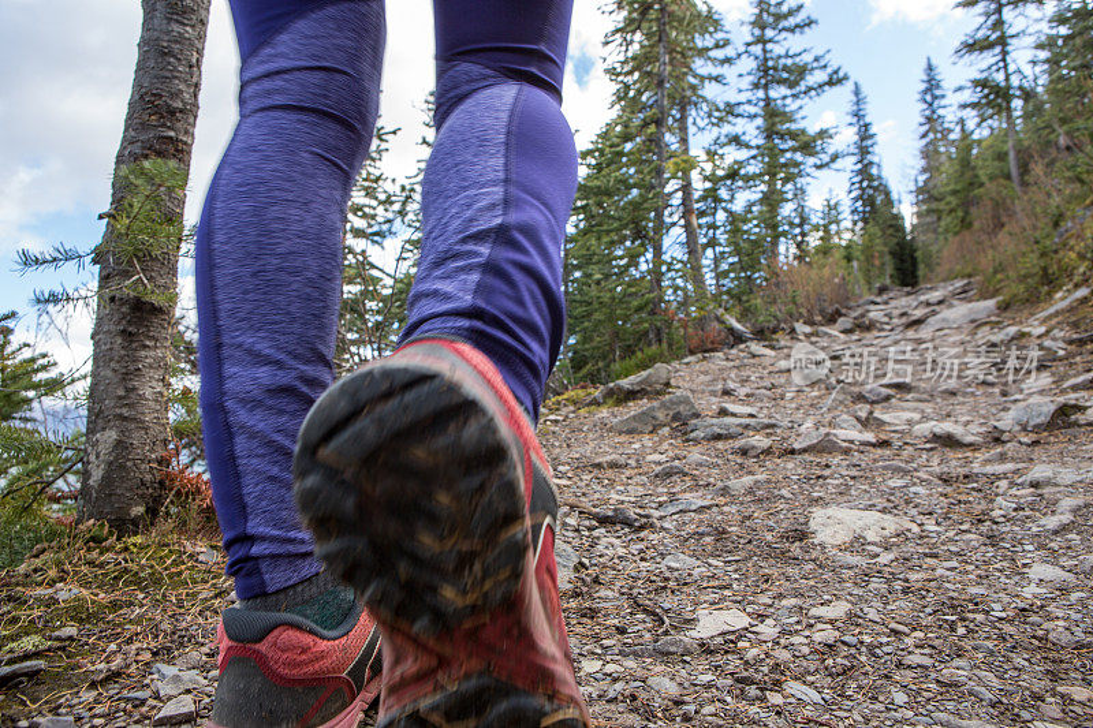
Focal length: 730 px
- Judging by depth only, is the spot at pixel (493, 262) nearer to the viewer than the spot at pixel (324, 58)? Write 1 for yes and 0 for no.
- 1
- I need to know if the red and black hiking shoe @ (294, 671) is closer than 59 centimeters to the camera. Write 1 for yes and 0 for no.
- 1
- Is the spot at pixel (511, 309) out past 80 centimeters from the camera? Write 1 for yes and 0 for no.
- 0
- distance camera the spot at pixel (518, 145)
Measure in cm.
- 38.9 centimeters
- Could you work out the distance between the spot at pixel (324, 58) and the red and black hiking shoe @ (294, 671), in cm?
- 33.9 centimeters
